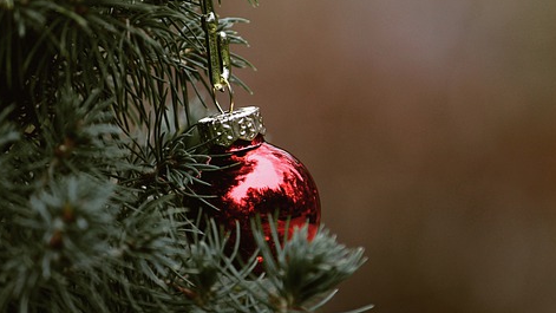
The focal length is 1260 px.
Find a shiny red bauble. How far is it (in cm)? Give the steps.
Position in the image: (255, 183)
Edges: (216, 117), (286, 239)
Size in pixels = sqrt((286 - 216)^2 + (239 - 117)^2) = 141 px
Physical size: about 4.3 cm
Depth = focal length * physical size / size in pixels = 1260 * 4.3 / 141 = 38.4 cm
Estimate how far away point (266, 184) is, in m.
0.38
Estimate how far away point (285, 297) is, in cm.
32.2
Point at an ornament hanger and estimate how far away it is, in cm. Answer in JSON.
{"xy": [213, 31], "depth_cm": 37.9}
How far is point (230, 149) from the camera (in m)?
0.39
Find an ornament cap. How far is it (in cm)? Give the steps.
Position in the image: (231, 126)
Edges: (200, 132), (261, 121)
Size in pixels = sqrt((261 - 200)^2 + (132 - 121)^2) = 62 px
Physical size: about 1.9 cm
Depth = focal length * physical size / size in pixels = 1260 * 1.9 / 62 = 38.6 cm
